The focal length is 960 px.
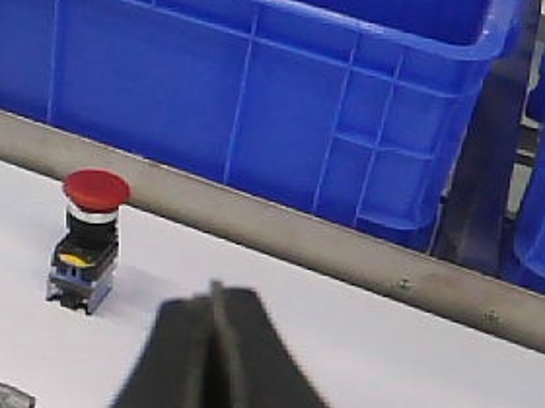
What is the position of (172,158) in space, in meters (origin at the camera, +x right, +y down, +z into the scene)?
(-0.071, -0.032, 0.673)

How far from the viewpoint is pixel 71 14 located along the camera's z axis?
24.75 inches

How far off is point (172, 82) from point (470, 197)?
0.232 meters

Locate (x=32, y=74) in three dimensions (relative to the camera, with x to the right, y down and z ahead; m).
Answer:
(-0.172, -0.092, 0.669)

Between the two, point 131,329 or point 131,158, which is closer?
point 131,329

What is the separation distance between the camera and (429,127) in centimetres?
59.8

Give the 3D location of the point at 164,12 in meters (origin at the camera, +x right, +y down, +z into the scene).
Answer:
(-0.069, -0.123, 0.604)

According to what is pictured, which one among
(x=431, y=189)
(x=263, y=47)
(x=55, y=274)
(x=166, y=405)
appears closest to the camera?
(x=166, y=405)

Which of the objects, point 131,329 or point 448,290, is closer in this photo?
point 131,329

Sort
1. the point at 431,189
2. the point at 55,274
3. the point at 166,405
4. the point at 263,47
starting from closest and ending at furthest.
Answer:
the point at 166,405 → the point at 55,274 → the point at 263,47 → the point at 431,189

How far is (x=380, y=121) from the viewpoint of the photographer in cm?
60.5

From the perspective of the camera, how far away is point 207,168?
668 mm

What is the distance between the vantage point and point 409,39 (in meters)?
0.569

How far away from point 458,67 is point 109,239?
8.93 inches

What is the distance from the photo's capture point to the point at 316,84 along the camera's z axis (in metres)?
0.604

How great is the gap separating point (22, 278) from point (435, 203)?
0.897ft

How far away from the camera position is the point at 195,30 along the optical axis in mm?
607

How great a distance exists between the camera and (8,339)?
20.79 inches

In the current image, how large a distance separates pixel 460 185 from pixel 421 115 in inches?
5.34

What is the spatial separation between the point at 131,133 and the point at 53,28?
0.092 metres

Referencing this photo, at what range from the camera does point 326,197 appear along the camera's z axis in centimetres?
65.1

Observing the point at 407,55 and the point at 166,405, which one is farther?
the point at 407,55

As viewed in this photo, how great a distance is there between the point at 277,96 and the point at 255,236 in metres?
0.106
